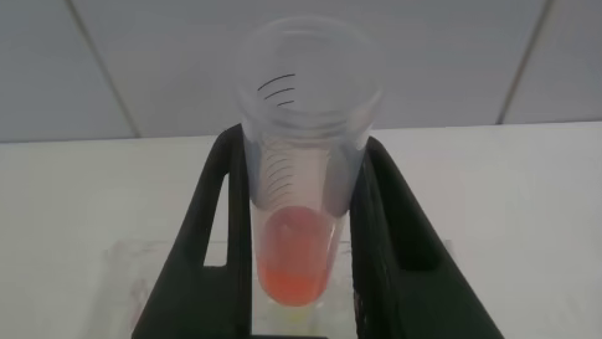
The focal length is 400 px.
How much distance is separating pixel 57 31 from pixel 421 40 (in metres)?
0.328

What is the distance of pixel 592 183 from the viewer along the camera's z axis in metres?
0.386

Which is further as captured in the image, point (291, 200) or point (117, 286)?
point (117, 286)

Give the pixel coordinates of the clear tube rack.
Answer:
(138, 292)

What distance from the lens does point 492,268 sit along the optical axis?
34.0 centimetres

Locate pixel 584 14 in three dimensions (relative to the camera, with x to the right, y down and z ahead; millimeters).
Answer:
(228, -126, 342)

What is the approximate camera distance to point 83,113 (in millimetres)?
422

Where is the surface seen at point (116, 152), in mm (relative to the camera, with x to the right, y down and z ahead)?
(-213, -20, 445)

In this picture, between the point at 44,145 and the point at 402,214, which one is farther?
the point at 44,145

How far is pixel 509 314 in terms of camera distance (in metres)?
0.317

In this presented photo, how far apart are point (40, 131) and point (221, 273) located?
472 mm

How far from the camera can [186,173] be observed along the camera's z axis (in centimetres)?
41.9

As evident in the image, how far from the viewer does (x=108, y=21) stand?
0.339 meters

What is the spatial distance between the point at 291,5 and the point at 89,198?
0.281 m

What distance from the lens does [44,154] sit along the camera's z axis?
45.0 centimetres

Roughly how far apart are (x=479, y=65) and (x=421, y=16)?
8.0 cm

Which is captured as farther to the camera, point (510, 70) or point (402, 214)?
point (510, 70)

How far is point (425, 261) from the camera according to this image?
0.273ft
